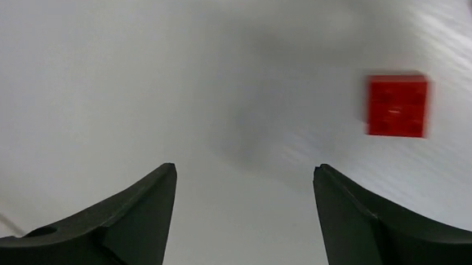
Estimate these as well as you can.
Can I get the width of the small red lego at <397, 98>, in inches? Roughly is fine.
1
